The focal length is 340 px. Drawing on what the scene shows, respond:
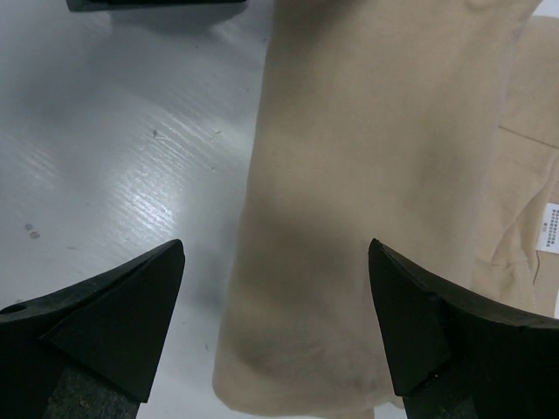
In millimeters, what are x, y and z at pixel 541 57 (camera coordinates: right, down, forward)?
(148, -88, 197)

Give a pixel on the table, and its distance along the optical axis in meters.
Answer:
(114, 201), 0.180 meters

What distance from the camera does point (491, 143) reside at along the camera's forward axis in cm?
16.5

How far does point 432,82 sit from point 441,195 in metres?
0.052

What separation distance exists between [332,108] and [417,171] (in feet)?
0.163

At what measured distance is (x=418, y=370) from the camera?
0.093m

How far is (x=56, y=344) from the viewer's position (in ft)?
0.228

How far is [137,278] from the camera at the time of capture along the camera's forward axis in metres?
0.106

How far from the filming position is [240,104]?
0.181 meters

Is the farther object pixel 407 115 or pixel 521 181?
pixel 521 181

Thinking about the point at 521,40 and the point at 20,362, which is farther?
the point at 521,40

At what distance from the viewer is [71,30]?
166 mm

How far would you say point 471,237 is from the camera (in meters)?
0.169

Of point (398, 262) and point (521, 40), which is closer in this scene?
point (398, 262)

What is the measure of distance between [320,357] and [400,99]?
0.414 ft

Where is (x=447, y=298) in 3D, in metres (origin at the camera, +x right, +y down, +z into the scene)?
(0.040, 0.023, 0.085)

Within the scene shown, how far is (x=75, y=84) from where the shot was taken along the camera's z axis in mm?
170

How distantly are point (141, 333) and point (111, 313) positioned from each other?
22mm
